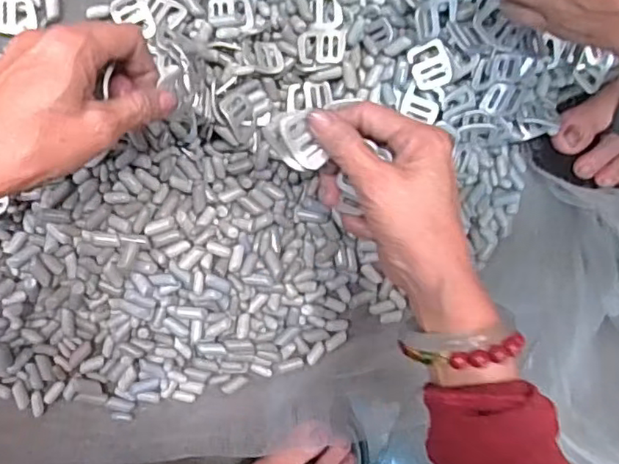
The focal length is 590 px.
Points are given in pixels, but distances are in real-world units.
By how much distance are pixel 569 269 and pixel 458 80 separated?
0.193 meters

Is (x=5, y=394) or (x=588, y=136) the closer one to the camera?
(x=5, y=394)

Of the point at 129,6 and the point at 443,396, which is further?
the point at 129,6

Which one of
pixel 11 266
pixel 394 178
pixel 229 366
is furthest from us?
pixel 229 366

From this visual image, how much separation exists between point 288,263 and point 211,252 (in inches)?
2.30

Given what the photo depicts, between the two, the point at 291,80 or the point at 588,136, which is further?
the point at 588,136

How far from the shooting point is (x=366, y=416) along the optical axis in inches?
19.40

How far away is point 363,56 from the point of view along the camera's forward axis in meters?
0.425

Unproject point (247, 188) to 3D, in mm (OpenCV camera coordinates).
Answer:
(-47, -32, 427)

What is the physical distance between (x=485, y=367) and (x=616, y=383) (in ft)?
0.928

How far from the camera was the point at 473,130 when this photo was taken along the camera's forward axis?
45.3 centimetres

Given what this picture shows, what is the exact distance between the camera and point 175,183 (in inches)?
15.84

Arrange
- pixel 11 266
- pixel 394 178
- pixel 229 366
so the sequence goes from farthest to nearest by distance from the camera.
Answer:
pixel 229 366 > pixel 11 266 > pixel 394 178

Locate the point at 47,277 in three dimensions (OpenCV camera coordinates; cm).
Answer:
(-18.3, 3.2, 39.1)

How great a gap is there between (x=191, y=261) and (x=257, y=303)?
0.062 meters

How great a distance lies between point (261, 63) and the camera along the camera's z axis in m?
0.409

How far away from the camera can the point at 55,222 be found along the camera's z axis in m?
0.384

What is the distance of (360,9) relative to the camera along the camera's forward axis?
0.413 metres

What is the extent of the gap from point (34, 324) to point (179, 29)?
237 millimetres

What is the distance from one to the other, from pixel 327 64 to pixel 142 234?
0.573 ft

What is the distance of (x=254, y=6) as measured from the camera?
0.423m

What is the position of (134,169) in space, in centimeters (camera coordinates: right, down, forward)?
(-12.3, -4.3, 39.5)

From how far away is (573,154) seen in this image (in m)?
0.470
